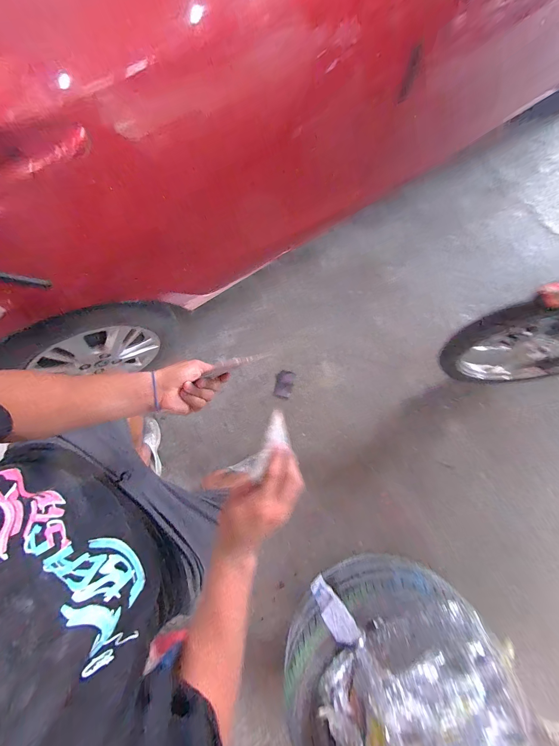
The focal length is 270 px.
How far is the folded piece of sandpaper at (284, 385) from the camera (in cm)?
118.7
